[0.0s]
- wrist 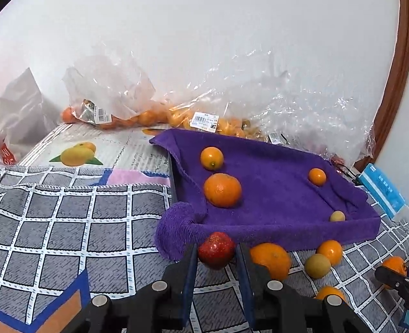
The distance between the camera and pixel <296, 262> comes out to 7 inches.
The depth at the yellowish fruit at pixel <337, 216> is 9 inches.
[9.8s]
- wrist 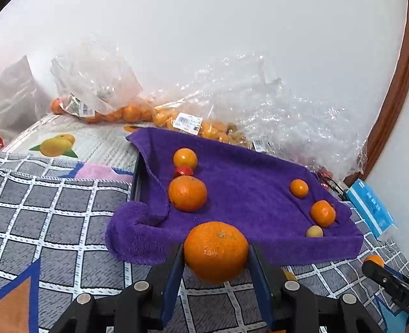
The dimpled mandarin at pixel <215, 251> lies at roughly 4 inches from the camera.
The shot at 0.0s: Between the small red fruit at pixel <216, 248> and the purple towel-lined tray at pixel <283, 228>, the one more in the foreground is the small red fruit.
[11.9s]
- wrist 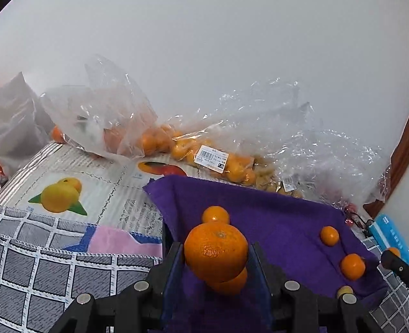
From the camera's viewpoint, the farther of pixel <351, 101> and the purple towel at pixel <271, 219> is pixel <351, 101>.
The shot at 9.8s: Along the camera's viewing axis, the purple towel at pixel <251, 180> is 13 inches out.
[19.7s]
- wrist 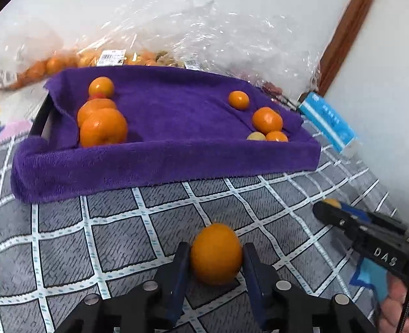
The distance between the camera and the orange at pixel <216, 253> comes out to 4 inches.
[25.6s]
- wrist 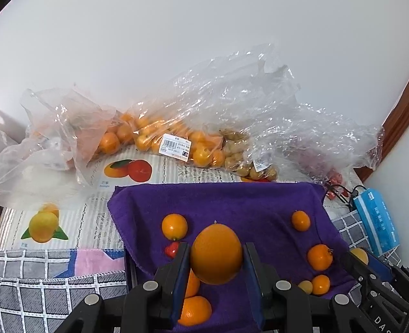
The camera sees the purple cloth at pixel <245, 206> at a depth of 12 inches.
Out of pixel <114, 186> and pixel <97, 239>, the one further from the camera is pixel <114, 186>.
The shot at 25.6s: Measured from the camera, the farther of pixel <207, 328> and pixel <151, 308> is pixel <207, 328>.
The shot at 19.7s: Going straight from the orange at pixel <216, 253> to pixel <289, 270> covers 3 inches.
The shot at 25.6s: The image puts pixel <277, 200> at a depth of 13 inches.
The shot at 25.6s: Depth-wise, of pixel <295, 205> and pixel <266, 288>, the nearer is pixel <266, 288>.
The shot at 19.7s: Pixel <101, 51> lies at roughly 12 inches from the camera.
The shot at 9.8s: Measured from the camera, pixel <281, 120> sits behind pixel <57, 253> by 11 inches.
